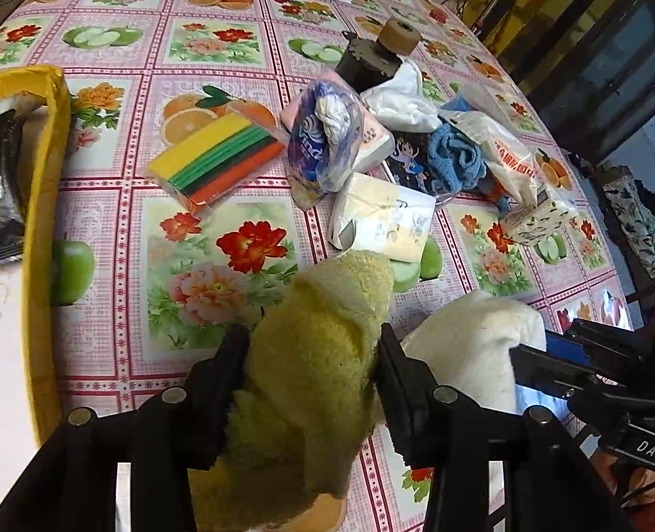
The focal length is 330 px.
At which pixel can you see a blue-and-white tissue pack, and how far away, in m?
(320,141), 0.172 m

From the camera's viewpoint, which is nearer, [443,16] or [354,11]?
[354,11]

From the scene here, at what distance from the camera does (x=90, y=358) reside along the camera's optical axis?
135 millimetres

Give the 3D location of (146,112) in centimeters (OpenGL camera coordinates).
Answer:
(-13.7, 11.6, -20.5)

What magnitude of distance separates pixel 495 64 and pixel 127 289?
2.455 ft

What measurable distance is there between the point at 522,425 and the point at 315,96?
0.165 meters

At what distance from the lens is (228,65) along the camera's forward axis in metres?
0.256

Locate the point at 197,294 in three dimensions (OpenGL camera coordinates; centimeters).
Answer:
(-7.2, -1.7, -17.4)

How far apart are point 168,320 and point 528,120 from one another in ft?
2.016

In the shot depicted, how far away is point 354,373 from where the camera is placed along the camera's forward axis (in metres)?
0.093

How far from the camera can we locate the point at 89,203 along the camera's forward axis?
165 millimetres

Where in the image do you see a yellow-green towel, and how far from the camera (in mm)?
[320,324], 99 mm

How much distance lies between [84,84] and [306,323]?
26.8 cm

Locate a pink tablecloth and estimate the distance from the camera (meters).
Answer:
(229, 39), 0.274 meters

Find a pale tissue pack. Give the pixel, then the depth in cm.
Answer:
(382, 219), 20.9 cm

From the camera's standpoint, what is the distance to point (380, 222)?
20.9 cm

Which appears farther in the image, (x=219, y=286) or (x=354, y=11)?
(x=354, y=11)

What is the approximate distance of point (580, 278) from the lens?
1.125 ft

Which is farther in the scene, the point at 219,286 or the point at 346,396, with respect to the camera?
the point at 219,286

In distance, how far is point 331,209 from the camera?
234 mm

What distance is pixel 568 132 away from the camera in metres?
2.507
